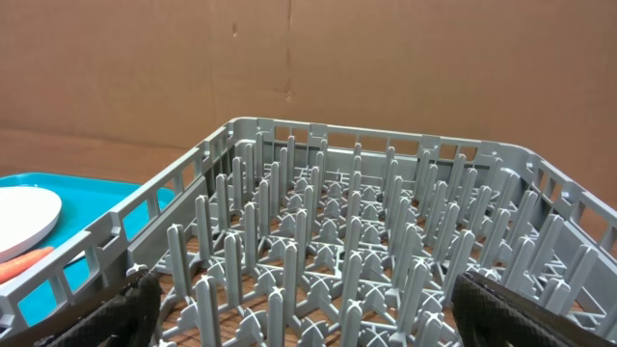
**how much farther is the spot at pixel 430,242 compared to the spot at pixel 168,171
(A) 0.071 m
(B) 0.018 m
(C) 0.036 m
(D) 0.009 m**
A

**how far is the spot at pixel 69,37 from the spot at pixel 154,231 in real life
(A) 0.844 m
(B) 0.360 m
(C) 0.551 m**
C

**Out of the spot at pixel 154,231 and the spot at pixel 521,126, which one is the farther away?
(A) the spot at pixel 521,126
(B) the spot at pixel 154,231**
A

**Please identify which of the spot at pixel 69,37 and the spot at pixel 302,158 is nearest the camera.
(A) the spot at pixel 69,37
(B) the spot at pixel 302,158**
B

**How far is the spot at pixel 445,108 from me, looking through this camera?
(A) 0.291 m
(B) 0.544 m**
B

